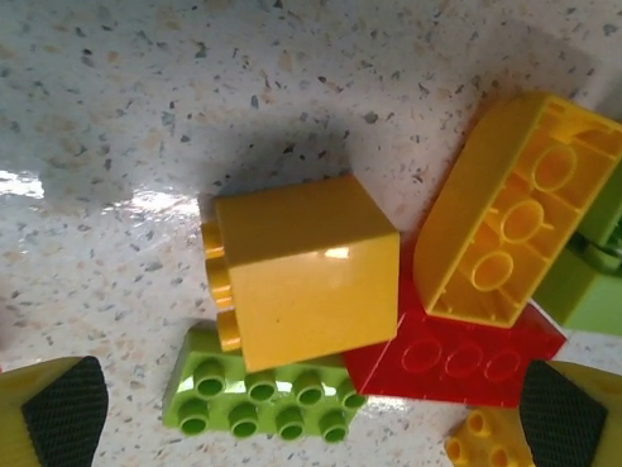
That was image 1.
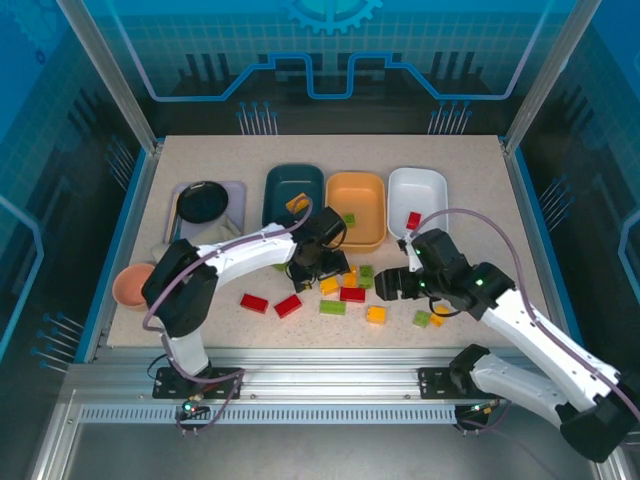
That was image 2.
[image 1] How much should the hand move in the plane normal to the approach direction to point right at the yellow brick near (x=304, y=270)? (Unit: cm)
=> Left by 0.2 centimetres; up by 1.2 centimetres.
